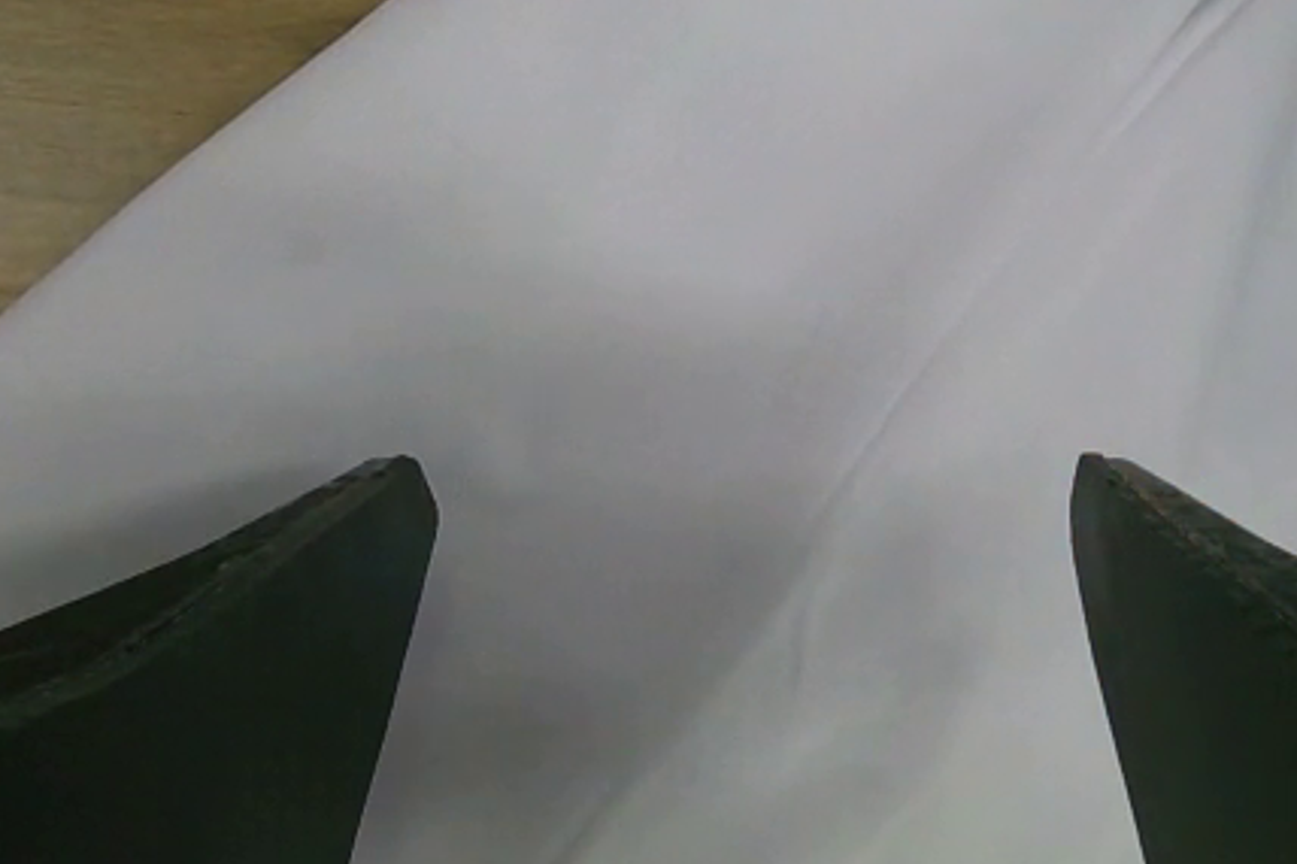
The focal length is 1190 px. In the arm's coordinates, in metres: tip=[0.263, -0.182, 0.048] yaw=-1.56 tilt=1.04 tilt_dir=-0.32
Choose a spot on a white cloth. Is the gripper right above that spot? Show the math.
White cloth: at (1034, 62)
Going straight down, the gripper lands at: (644, 474)
Offset right in the picture ~ 0.076 m
Offset up in the picture ~ 0.074 m
Picture right, in the arm's axes = (cos(yaw), sin(yaw)) = (cos(-1.56), sin(-1.56)) = (0.011, -1.000)
Picture up, in the arm's axes = (-sin(yaw), cos(yaw)) = (1.000, 0.011)
Move = offset right * picture right + offset up * picture up = 0.076 * (0.011, -1.000) + 0.074 * (1.000, 0.011) = (0.075, -0.075) m
Target = tip + move = (0.263, -0.182) + (0.075, -0.075) = (0.338, -0.257) m
Distance to move = sqrt(0.075**2 + (-0.075)**2) = 0.106 m
Lined up (within 0.02 m)? 0.106 >= 0.02, so no
